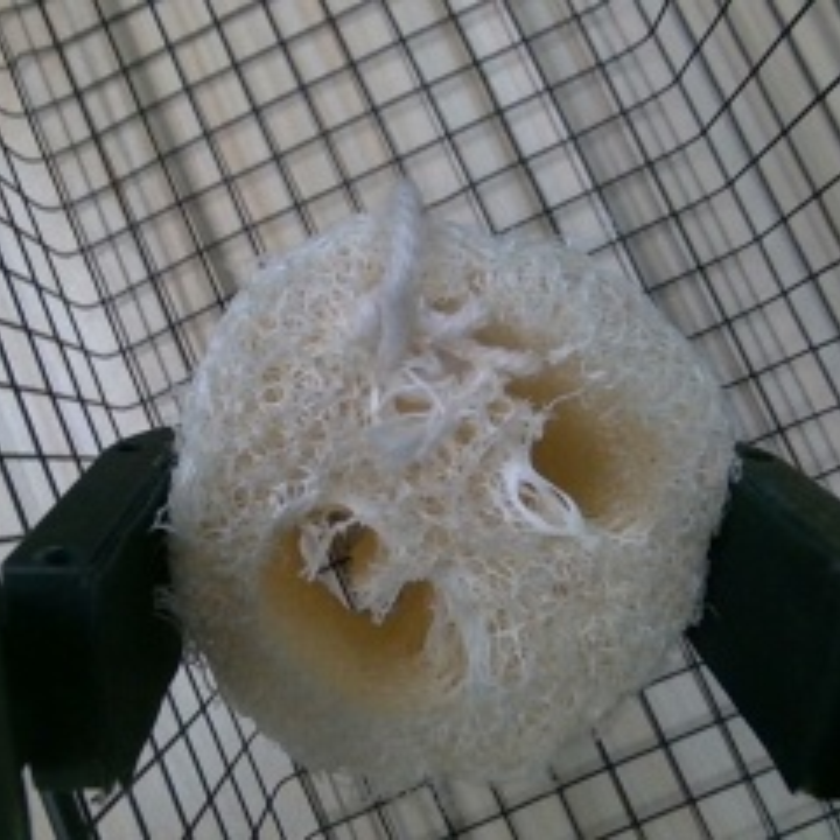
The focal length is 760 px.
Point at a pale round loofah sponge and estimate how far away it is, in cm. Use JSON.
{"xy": [456, 435], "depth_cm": 6.7}
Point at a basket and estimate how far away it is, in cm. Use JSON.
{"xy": [71, 152], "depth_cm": 18.6}
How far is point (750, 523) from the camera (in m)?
0.076
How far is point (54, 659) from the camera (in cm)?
6.5
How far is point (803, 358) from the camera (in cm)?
16.7
